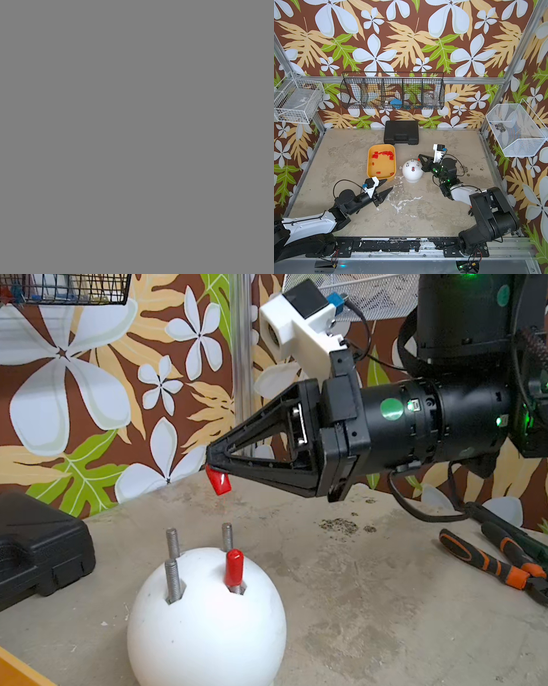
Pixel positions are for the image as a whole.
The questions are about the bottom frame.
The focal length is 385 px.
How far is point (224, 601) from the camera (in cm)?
25.9
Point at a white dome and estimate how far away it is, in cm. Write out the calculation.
Position in the image: (205, 638)
Endpoints: (128, 626), (279, 666)
Apparent size = sqrt((279 - 128)^2 + (666 - 626)^2) = 156 px
True size ≈ 10.7 cm
Depth = focal length * true size / apparent size = 385 * 10.7 / 156 = 26.4 cm
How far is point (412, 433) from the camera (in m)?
0.254
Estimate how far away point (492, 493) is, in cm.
65.1
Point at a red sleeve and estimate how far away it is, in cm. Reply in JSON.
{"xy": [234, 566], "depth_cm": 25.5}
